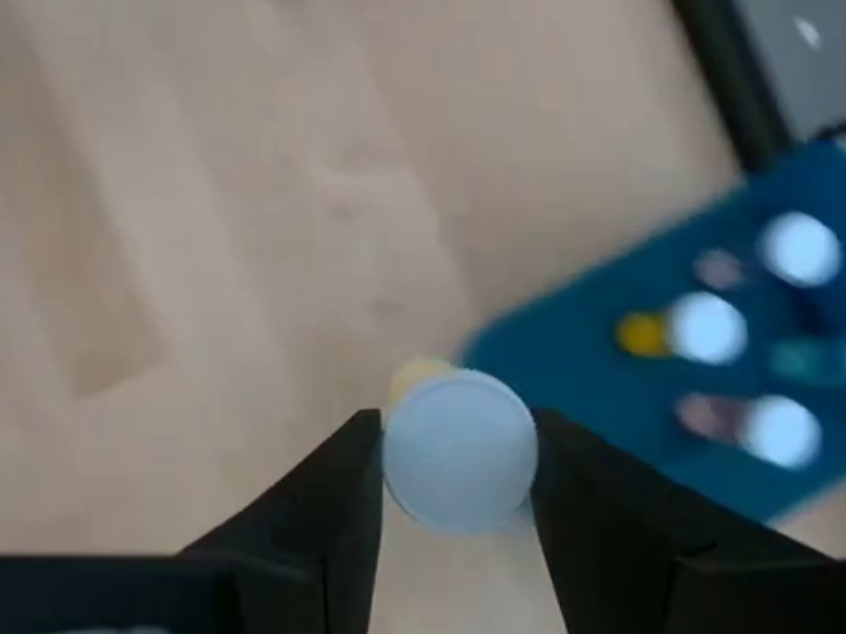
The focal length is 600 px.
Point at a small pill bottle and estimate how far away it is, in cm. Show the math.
Location: (458, 450)
Edge pixels: (460, 369), (460, 532)
Apparent size = 532 - 369 = 163 px
Real size ≈ 2.7 cm
Distance = focal length · real size / apparent size = 600 · 2.7 / 163 = 9.9 cm
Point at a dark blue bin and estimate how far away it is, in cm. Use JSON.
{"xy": [763, 363], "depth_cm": 30.6}
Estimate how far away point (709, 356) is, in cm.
23.7
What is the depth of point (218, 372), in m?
0.280
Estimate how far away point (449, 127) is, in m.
0.296
